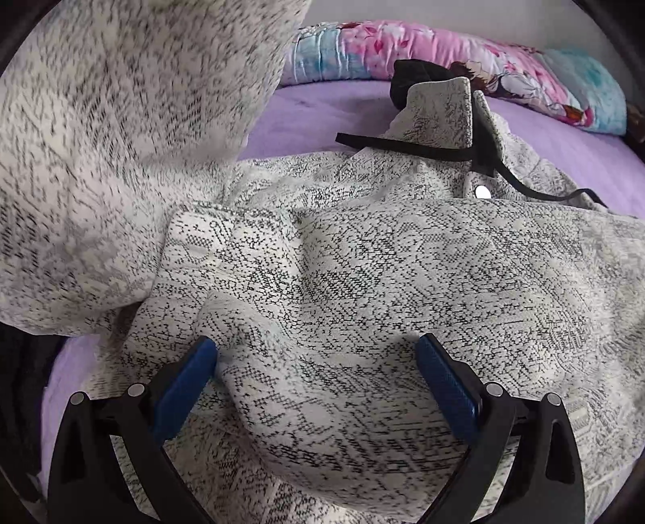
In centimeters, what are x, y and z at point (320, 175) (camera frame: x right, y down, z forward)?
(0.4, -9.5, 24.2)

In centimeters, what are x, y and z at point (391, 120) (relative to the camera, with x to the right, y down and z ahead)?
(11.9, -24.0, 33.6)

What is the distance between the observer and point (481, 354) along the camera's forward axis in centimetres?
9.7

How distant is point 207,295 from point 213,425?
7.0cm

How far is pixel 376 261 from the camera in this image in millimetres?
132

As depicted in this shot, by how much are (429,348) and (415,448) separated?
1.65 inches

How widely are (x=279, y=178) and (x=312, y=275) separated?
12.4cm

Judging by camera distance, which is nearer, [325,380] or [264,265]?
[325,380]

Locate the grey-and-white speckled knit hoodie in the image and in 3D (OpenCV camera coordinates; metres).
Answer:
(403,282), at (0.045, 0.007, 0.124)

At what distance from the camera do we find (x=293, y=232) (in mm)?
158

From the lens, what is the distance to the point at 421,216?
134 millimetres

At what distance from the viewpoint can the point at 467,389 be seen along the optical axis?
6.3cm

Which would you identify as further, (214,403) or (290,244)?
(290,244)

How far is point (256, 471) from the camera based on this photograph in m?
0.086

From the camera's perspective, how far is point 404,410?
84mm

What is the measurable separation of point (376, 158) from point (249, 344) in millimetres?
203

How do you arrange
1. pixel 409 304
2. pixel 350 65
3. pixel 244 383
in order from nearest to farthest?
pixel 244 383
pixel 409 304
pixel 350 65

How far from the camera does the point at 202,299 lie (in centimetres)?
12.5
